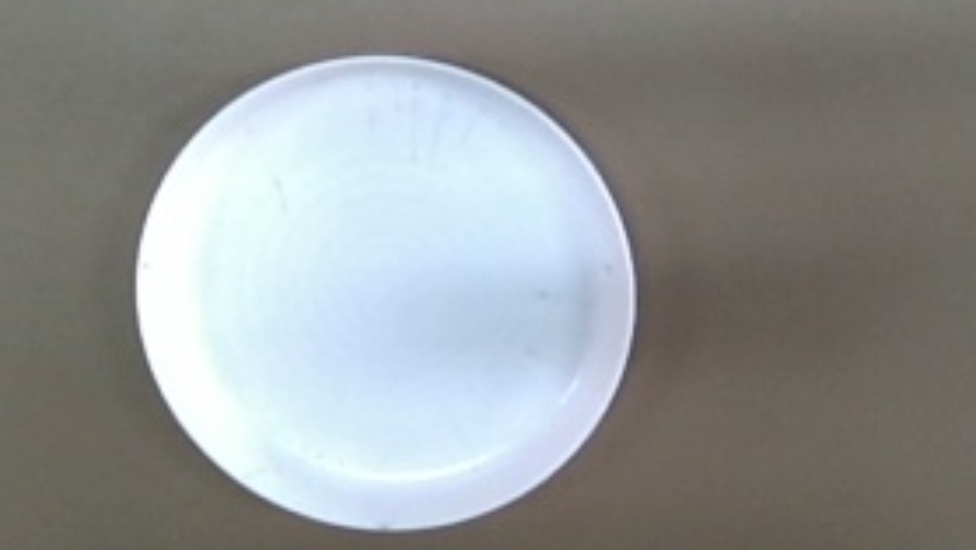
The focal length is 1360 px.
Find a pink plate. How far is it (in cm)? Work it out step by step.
Location: (386, 292)
Opposite edges: (138, 294), (634, 294)
Size in the image = 634 - 138 = 496 px
True size: about 18.5 cm
Distance = focal length * true size / size in the image = 1360 * 18.5 / 496 = 50.7 cm
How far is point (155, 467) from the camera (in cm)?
53.7
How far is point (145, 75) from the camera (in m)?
0.501
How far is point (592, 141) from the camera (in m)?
0.511
